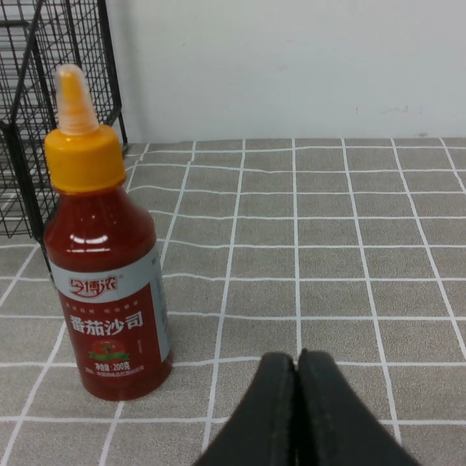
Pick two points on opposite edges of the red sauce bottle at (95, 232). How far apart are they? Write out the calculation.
Real span ≈ 5.1 cm
Opposite edges: (44, 241), (153, 223)
Span in pixels = √((153 - 44)² + (241 - 223)²) = 110 px
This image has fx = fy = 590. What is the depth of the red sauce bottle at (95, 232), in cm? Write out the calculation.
Depth = focal length · real span / span in pixels = 590 · 5.1 / 110 = 27.4 cm
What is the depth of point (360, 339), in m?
0.364
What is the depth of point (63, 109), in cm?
25.2
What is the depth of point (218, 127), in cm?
59.0
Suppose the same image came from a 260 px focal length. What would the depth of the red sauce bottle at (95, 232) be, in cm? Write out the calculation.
Depth = focal length · real span / span in pixels = 260 · 5.1 / 110 = 12.1 cm
